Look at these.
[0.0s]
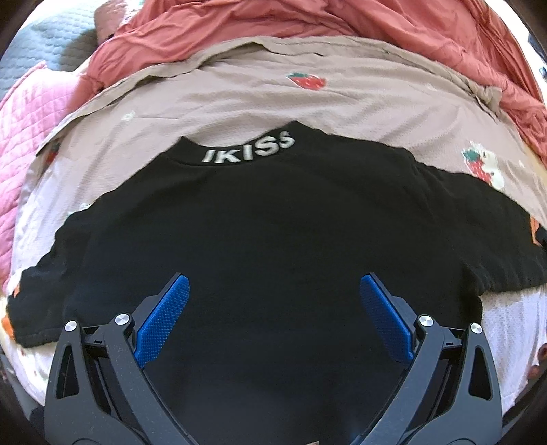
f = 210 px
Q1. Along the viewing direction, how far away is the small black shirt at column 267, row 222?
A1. 16.8 cm

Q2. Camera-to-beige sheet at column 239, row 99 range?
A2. 25.1 cm

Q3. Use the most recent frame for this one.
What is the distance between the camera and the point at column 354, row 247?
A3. 15.3 cm

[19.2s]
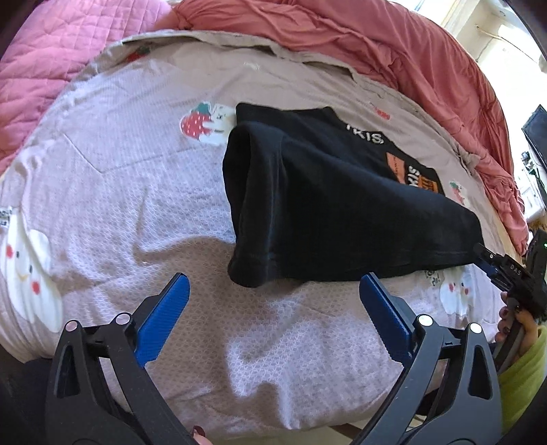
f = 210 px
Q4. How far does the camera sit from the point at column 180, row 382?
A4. 10.8 cm

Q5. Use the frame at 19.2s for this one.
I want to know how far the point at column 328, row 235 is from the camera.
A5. 16.1 cm

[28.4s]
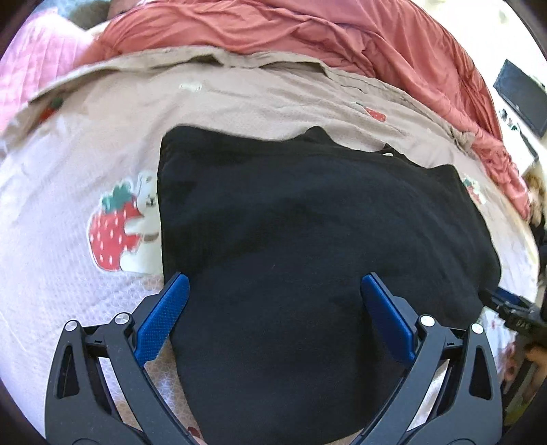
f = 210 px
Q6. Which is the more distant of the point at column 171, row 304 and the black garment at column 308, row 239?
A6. the black garment at column 308, row 239

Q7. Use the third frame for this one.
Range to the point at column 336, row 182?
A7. 14.4 cm

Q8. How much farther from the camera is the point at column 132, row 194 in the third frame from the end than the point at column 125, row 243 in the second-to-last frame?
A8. 4.8 cm

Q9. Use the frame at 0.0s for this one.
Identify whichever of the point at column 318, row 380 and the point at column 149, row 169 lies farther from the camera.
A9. the point at column 149, row 169

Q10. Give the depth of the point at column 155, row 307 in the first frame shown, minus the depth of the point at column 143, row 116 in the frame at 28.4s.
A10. -11.1 cm

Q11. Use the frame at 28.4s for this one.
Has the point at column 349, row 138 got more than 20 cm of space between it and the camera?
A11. yes

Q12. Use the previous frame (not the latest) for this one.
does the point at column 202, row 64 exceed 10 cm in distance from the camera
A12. yes

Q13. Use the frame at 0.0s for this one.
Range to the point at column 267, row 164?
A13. 19.3 cm

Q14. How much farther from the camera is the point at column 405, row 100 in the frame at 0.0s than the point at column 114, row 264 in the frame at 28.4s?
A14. 13.9 cm

